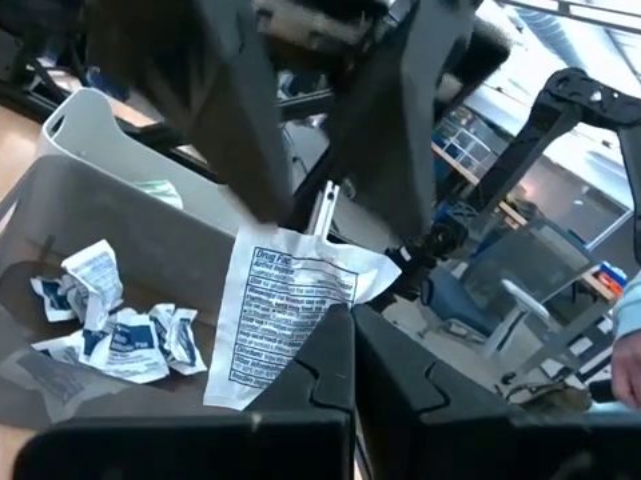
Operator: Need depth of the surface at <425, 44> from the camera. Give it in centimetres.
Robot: 14.0 cm, roughly.
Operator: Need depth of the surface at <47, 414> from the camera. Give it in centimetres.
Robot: 20.3 cm, roughly.
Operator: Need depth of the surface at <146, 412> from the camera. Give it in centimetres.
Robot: 21.9 cm, roughly.
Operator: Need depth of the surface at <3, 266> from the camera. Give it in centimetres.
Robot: 26.6 cm, roughly.
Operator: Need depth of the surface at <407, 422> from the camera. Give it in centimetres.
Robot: 6.2 cm, roughly.
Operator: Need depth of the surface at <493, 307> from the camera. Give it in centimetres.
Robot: 232.1 cm, roughly.
